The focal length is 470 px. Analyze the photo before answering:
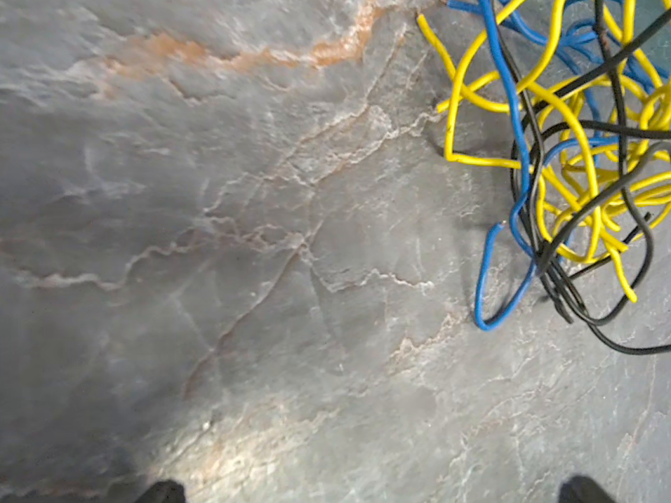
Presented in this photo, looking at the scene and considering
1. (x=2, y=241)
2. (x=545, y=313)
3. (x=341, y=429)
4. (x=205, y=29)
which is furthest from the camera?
(x=545, y=313)

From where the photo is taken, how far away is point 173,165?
0.108 meters

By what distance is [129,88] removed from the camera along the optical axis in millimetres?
102

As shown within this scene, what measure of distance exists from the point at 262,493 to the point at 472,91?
0.468 ft

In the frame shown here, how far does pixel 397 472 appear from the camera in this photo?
159 mm

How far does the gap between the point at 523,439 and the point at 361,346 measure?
0.113 meters

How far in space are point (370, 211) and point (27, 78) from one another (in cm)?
9.0

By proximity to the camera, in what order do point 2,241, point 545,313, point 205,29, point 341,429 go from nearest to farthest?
point 2,241
point 205,29
point 341,429
point 545,313

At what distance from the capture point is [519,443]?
20.9 centimetres

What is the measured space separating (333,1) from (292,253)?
6.9 cm

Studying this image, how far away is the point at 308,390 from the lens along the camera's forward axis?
134 mm

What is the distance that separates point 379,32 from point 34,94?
0.317 ft

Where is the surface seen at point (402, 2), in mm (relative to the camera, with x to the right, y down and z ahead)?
(22, -77, 153)

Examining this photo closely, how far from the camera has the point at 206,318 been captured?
11.5 cm

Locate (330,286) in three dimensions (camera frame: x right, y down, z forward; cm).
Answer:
(-0.1, 0.9, 13.8)

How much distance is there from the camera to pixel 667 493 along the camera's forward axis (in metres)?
0.361

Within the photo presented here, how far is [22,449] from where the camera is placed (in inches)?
3.66

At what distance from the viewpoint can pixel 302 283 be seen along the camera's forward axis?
13.2cm

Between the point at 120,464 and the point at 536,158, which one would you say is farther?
the point at 536,158

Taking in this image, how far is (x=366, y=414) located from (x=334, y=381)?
0.018 meters

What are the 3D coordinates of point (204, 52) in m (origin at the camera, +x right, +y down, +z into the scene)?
(-0.030, -0.044, 0.112)

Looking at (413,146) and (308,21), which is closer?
(308,21)

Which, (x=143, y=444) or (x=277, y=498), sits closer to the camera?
(x=143, y=444)
